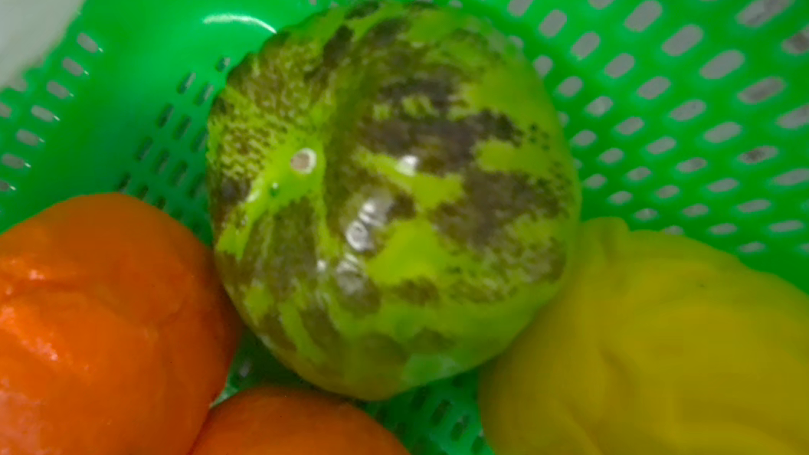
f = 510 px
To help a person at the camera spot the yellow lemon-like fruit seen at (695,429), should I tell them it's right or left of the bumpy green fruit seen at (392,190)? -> right
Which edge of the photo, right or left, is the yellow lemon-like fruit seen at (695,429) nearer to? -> right
